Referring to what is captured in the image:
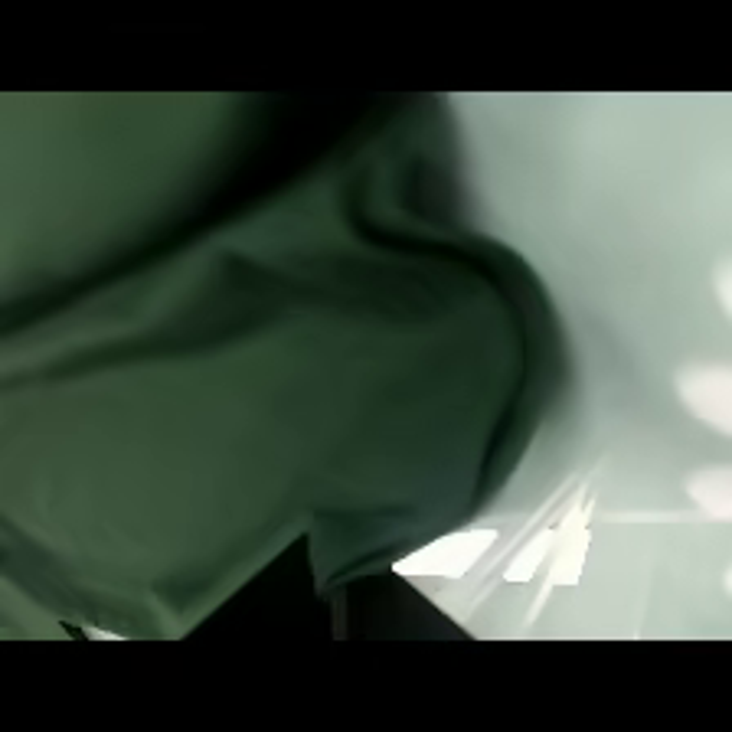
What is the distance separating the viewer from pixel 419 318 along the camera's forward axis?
189 mm

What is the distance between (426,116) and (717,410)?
8.7 centimetres

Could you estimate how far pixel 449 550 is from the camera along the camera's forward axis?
23.1cm

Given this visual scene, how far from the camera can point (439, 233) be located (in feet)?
0.58

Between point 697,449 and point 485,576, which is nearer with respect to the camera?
point 697,449

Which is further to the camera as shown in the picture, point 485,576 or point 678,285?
point 485,576

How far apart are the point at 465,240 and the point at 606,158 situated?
3.8 centimetres

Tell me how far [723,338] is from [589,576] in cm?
7.7

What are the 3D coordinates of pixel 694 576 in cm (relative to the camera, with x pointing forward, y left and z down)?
(17.4, -8.7, 3.9)

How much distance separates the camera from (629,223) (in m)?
0.15

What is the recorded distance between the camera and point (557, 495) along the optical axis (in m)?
0.19

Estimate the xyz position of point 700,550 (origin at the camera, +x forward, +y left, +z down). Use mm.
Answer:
(169, -86, 32)

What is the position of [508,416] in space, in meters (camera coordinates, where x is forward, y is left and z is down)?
(0.190, -0.048, 0.003)

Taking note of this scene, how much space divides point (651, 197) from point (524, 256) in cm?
3.0

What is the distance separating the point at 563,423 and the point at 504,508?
3.7 cm

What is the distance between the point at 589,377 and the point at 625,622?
70 millimetres

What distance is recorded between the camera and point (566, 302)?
6.42 inches

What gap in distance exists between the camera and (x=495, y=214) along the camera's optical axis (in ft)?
0.54

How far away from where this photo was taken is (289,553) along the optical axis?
17.5 cm

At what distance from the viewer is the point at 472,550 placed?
0.732 feet
